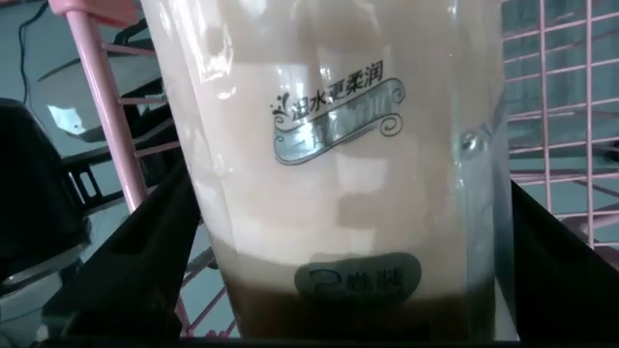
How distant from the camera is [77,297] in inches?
2.50

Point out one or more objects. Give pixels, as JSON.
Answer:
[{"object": "pack", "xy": [338, 193]}]
